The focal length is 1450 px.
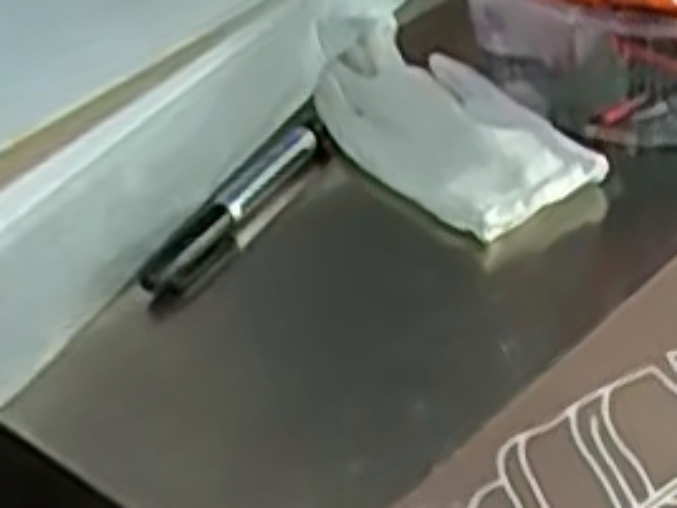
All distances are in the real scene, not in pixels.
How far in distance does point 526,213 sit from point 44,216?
21.9cm

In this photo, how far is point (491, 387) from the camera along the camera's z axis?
60.3 centimetres

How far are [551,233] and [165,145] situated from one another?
7.29 inches

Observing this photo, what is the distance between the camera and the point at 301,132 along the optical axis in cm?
73.5

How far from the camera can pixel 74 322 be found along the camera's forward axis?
0.671 meters

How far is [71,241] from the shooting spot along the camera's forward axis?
0.665m

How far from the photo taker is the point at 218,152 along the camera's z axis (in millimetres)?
690

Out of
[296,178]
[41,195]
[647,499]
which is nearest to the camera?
[647,499]

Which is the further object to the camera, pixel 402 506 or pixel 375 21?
pixel 375 21

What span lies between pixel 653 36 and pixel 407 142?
12.8 centimetres

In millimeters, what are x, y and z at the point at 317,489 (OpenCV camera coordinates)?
(-9, 92, 564)

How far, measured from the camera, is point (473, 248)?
669mm

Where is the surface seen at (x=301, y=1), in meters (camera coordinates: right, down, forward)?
(-0.019, -0.136, 0.795)

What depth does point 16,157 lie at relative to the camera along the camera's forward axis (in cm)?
65.4

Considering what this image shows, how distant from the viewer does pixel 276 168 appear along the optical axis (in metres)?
0.721

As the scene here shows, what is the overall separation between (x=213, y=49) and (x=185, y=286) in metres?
0.138

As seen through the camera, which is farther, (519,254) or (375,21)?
(375,21)

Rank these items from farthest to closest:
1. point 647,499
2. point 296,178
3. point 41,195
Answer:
1. point 296,178
2. point 41,195
3. point 647,499

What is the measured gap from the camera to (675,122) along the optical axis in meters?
0.734

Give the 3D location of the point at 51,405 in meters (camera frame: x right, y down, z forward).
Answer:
(-0.126, 0.067, 0.649)

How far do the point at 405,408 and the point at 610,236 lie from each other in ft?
0.604

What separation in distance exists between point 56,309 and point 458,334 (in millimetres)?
190
